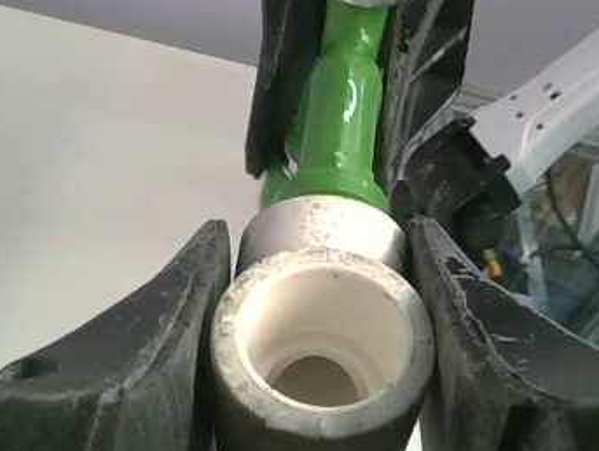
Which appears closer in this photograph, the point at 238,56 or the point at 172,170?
the point at 172,170

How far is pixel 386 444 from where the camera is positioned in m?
0.11

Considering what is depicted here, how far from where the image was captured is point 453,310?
9.7 cm

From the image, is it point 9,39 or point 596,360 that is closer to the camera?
point 596,360

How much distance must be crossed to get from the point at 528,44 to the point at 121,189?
20.50 inches

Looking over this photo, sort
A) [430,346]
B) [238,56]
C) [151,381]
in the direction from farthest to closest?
[238,56] > [430,346] > [151,381]

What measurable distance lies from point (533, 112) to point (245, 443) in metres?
0.46

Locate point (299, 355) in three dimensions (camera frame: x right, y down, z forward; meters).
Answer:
(0.000, 0.022, 0.122)

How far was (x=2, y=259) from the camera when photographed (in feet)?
1.79

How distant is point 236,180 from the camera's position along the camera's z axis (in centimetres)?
65.8

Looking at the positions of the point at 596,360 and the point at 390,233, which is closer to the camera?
the point at 596,360

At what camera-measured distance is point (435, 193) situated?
52.5 centimetres

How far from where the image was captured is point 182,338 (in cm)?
8.9

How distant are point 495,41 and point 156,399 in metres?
0.82

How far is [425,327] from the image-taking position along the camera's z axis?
0.353 ft

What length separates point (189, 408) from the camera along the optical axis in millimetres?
92

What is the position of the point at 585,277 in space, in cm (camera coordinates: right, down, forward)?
(29.7, 5.3, 70.0)

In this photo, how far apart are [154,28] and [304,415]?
2.647ft

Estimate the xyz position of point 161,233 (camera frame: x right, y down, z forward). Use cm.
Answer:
(-11.8, 0.6, 59.6)

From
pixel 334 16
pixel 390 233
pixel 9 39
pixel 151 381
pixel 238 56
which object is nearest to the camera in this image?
pixel 151 381

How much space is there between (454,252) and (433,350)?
0.03 metres

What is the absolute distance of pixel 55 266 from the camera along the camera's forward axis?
552 millimetres

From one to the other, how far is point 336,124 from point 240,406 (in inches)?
3.45
